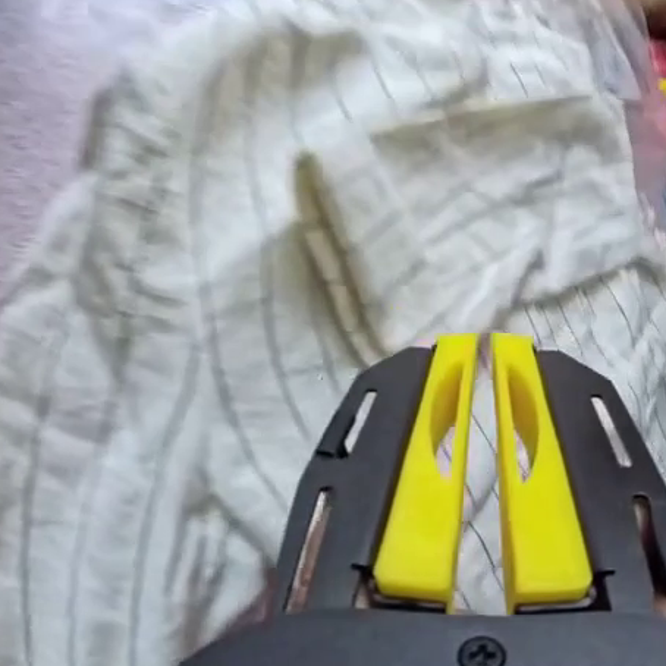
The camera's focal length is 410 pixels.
### Find the distance between the spot at pixel 289,358 and the camera.
22 centimetres.

### Estimate the distance from the camera to the spot at pixel 160,594.
17 centimetres.

### I need to know which of the spot at pixel 260,313 and the spot at pixel 619,354 is farther from the camera.
The spot at pixel 619,354.

### Report the depth value at the spot at pixel 211,390.
20 centimetres.

